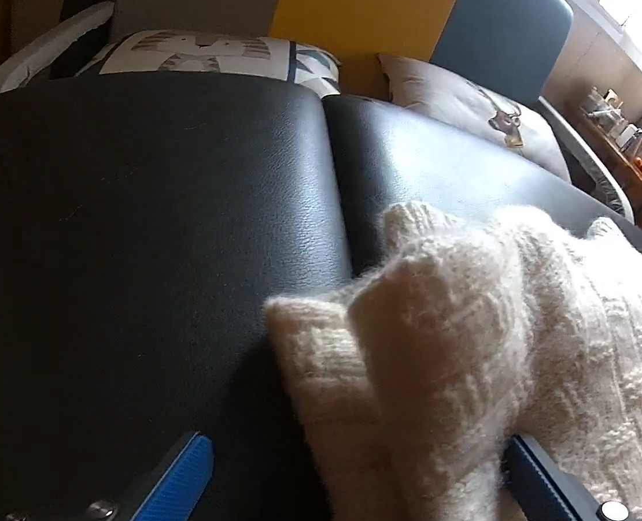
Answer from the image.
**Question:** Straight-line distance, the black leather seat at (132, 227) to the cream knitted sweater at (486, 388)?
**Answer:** 0.160 metres.

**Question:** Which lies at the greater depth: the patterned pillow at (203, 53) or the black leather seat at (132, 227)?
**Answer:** The patterned pillow.

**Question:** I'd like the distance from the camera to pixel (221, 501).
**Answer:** 0.095 metres.

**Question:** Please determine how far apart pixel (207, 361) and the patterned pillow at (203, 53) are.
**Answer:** 0.577 metres.

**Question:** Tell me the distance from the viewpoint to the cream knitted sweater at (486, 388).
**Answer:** 0.079 metres.

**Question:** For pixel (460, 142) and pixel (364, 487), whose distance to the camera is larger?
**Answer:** Pixel (460, 142).

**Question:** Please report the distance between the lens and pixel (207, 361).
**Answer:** 0.125 metres.

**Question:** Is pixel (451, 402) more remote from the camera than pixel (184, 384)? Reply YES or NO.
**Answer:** NO.

